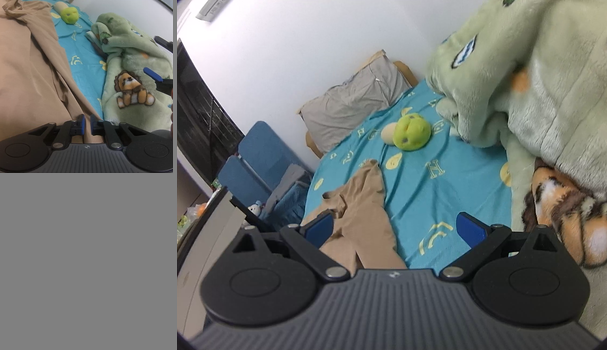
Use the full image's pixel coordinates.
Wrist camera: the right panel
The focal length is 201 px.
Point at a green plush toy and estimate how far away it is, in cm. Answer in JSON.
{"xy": [412, 132], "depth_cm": 59.7}
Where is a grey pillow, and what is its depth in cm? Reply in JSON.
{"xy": [352, 102], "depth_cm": 108.7}
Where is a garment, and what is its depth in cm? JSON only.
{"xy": [363, 215], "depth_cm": 45.4}
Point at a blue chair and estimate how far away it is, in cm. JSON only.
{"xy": [257, 160], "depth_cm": 128.7}
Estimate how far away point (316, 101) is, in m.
1.127
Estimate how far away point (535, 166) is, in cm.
23.3
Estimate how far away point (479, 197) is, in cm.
35.1
